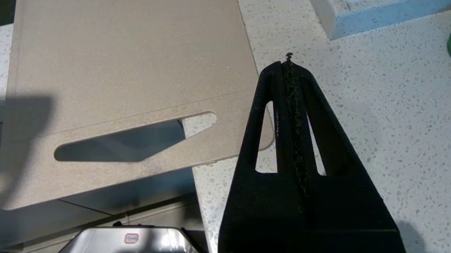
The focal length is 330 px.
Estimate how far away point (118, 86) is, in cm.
34.4
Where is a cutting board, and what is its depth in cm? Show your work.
Location: (129, 26)
Opposite edges: (9, 70), (242, 18)
Apparent span = sqrt((242 - 9)^2 + (70 - 18)^2) = 239 px
Actual span ≈ 26.3 cm
Depth = focal length * actual span / apparent span = 330 * 26.3 / 239 = 36.3 cm
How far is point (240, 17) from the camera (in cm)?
38.5
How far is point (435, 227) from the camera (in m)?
0.281
